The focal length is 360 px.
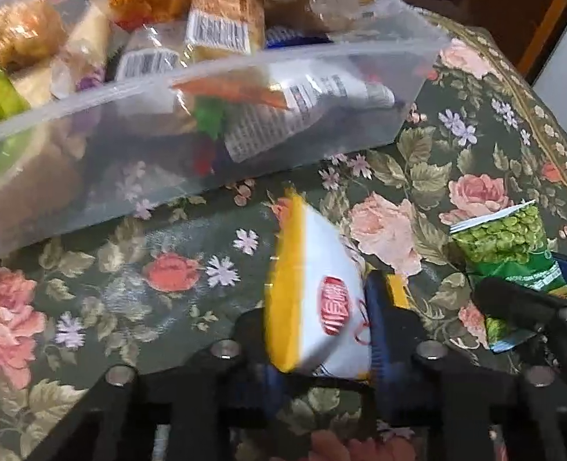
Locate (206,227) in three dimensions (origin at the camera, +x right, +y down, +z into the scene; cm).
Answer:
(-3.6, -0.1, 16.2)

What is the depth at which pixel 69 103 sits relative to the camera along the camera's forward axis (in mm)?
94

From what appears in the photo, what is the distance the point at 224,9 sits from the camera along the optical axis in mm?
134

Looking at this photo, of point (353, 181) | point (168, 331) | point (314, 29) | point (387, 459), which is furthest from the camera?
point (353, 181)

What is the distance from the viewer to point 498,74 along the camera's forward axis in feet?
0.779

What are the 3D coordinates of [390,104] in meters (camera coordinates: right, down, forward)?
(0.054, -0.064, 0.167)

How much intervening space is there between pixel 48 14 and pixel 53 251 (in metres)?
0.125

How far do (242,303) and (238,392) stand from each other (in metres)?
0.070

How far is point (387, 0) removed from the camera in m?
0.155

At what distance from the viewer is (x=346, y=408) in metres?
0.122

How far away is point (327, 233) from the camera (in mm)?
118

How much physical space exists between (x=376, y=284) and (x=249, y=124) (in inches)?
3.20

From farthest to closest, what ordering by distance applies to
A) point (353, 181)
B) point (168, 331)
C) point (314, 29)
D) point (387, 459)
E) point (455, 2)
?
1. point (455, 2)
2. point (353, 181)
3. point (314, 29)
4. point (168, 331)
5. point (387, 459)

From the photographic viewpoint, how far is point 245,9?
139 millimetres

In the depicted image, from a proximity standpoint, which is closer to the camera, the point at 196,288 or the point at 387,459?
the point at 387,459

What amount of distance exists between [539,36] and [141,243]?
1.337 m

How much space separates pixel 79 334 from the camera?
12.9cm

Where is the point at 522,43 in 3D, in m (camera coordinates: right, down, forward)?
(1.275, -0.996, 1.409)

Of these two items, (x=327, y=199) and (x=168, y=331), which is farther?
(x=327, y=199)

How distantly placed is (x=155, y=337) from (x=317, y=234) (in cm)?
7.8

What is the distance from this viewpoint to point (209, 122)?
0.131m

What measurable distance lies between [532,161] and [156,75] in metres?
0.247

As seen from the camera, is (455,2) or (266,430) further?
(455,2)
